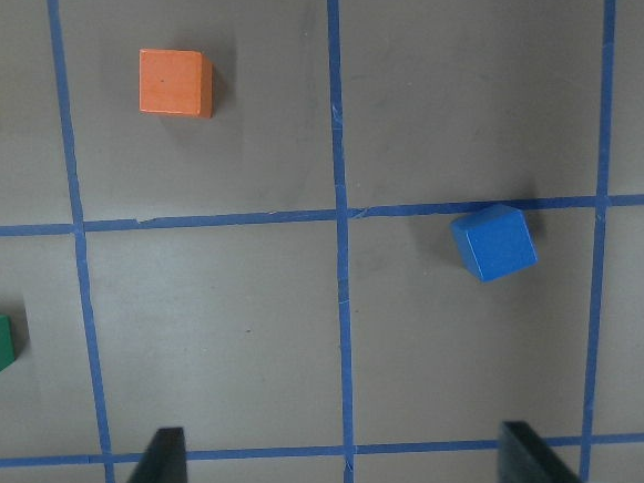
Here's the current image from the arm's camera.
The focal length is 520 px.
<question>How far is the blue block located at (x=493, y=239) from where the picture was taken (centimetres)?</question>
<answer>~42.4 centimetres</answer>
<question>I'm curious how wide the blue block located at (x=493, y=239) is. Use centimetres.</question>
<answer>~5.8 centimetres</answer>
